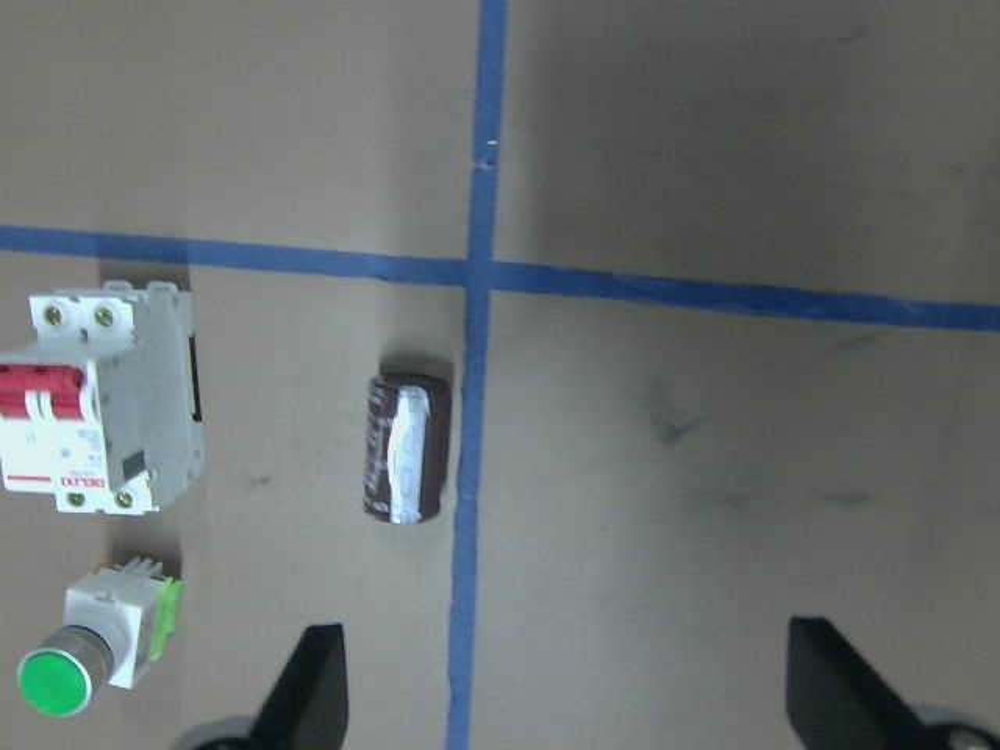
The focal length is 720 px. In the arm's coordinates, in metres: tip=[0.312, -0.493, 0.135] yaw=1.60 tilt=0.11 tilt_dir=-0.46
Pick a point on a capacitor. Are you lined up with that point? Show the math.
Capacitor: pixel (407, 446)
Where the gripper would land: (553, 453)
Error right in the image: about -0.053 m
Error up in the image: about 0.013 m
Image right, in the arm's axes = (cos(yaw), sin(yaw)) = (cos(1.60), sin(1.60)) = (-0.029, 1.000)
Image up, in the arm's axes = (-sin(yaw), cos(yaw)) = (-1.000, -0.029)
Move = error right * image right + error up * image up = -0.053 * (-0.029, 1.000) + 0.013 * (-1.000, -0.029) = (-0.011, -0.053) m
New position = tip + move = (0.312, -0.493) + (-0.011, -0.053) = (0.301, -0.546) m
Distance to move = sqrt((-0.011)^2 + (-0.053)^2) = 0.054 m
Lined up (within 0.02 m)? 0.054 >= 0.02, so no
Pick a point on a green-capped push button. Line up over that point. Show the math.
Green-capped push button: pixel (94, 649)
Where the gripper would land: (553, 453)
Error right in the image: about -0.170 m
Error up in the image: about -0.063 m
Image right, in the arm's axes = (cos(yaw), sin(yaw)) = (cos(1.60), sin(1.60)) = (-0.029, 1.000)
Image up, in the arm's axes = (-sin(yaw), cos(yaw)) = (-1.000, -0.029)
Move = error right * image right + error up * image up = -0.170 * (-0.029, 1.000) + (-0.063) * (-1.000, -0.029) = (0.068, -0.168) m
New position = tip + move = (0.312, -0.493) + (0.068, -0.168) = (0.380, -0.661) m
Distance to move = sqrt(0.068^2 + (-0.168)^2) = 0.181 m
Lined up before the move (within 0.02 m)? 0.181 >= 0.02, so no
